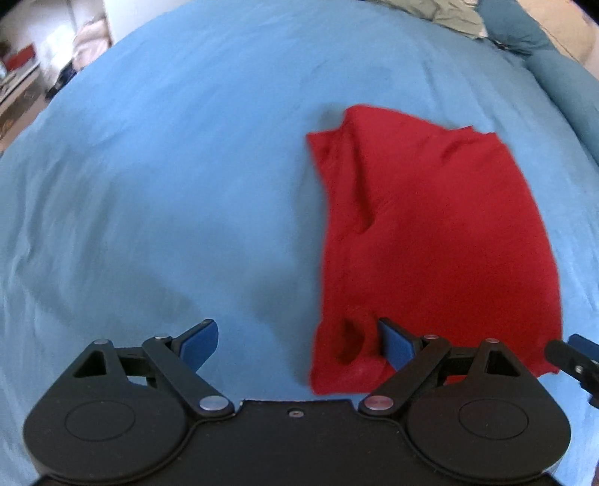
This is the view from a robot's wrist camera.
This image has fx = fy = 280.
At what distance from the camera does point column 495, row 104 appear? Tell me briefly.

Estimated at 362 mm.

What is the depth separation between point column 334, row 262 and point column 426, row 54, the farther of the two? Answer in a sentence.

The gap is 240 mm.

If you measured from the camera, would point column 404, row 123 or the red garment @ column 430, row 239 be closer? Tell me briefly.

the red garment @ column 430, row 239

